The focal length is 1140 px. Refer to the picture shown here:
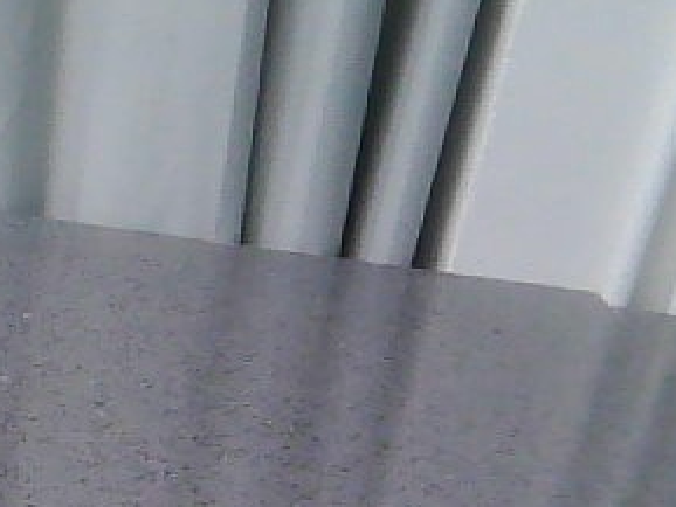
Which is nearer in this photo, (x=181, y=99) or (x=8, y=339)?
(x=8, y=339)

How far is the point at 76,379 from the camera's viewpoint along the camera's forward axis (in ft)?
1.769

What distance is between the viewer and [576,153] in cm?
79.8

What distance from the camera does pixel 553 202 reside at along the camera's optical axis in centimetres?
80.7

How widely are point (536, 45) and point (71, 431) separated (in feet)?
1.388

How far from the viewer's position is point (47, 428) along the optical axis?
489 millimetres

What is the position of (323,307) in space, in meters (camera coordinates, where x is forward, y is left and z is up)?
(0.699, 0.008, -0.033)

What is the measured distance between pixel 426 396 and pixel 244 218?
24.0 centimetres

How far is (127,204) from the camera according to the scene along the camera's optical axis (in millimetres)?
773

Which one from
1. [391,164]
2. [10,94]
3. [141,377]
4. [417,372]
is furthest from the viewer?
[391,164]

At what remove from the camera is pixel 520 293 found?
2.624ft

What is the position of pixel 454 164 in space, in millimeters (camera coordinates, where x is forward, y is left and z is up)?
(805, -78, 60)

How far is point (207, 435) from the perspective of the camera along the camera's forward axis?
513 millimetres

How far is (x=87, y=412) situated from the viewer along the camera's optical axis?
511 millimetres

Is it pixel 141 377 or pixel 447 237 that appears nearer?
pixel 141 377

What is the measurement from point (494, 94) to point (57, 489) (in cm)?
44.0

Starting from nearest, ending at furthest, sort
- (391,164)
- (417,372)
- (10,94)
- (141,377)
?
(141,377), (417,372), (10,94), (391,164)

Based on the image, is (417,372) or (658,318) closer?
(417,372)

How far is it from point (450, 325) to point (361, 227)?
0.410 feet

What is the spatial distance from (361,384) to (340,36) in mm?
252

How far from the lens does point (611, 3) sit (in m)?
0.767

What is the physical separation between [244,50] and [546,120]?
0.673ft

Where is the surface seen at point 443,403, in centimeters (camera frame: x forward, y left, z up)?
(60.3, -5.4, -7.8)
